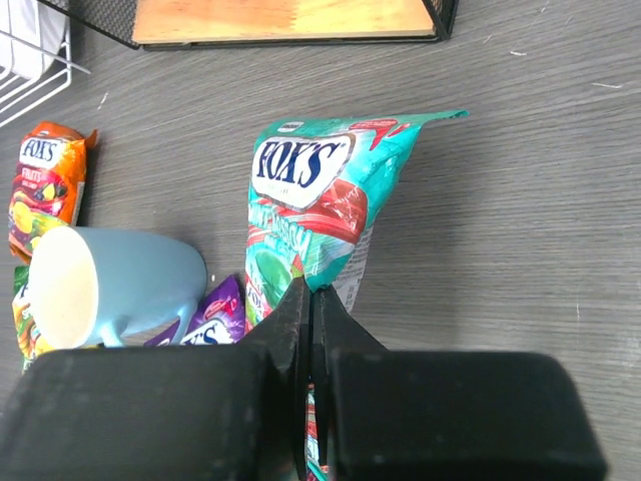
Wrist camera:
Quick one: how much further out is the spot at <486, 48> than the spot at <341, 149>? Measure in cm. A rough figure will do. The additional distance from the camera to the spot at <486, 48>, beyond the spot at <341, 149>, is 9 centimeters.
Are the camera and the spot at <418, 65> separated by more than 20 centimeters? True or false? true
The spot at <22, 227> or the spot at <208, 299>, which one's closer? Measured from the camera, the closer of the spot at <208, 299> and the spot at <22, 227> is the spot at <208, 299>.
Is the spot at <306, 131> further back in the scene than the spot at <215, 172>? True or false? false
